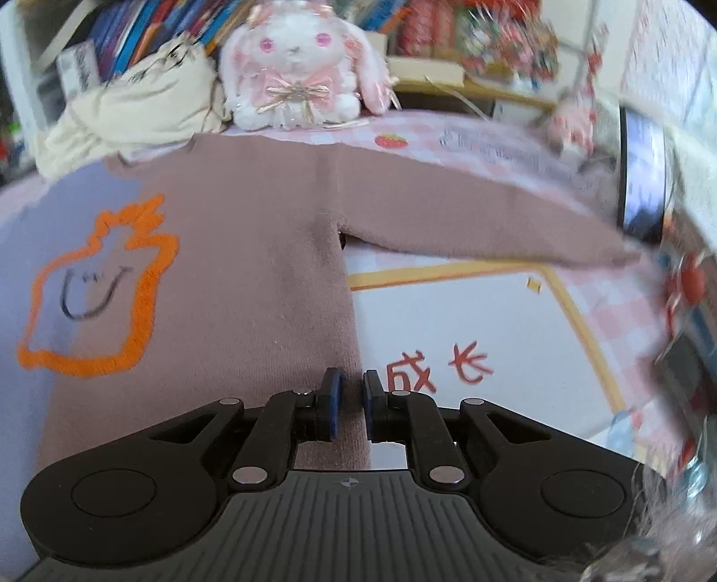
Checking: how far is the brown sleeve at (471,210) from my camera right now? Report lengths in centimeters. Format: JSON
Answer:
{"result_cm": 27.3}
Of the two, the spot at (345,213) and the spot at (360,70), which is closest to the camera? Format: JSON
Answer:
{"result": "spot at (345,213)"}
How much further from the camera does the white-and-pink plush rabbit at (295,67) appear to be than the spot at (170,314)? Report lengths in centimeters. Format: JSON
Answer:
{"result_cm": 12.3}
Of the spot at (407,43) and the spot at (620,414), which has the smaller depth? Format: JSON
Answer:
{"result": "spot at (620,414)"}
